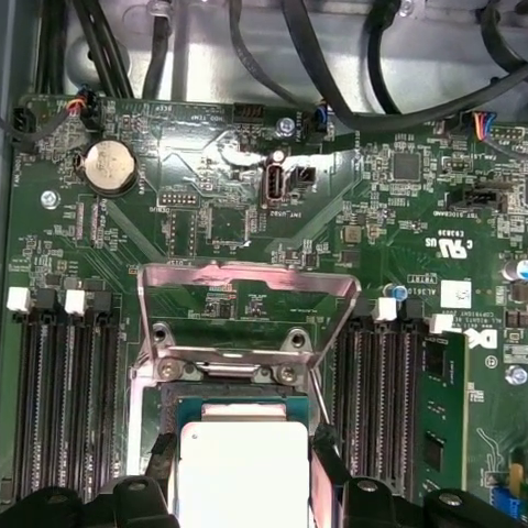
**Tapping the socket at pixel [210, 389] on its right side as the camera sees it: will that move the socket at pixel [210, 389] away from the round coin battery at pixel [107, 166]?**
no

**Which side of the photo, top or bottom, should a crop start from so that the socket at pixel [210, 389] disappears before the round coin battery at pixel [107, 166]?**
bottom

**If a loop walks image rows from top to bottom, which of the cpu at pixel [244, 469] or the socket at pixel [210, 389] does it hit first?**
the socket

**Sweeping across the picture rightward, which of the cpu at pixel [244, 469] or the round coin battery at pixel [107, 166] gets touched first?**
the round coin battery

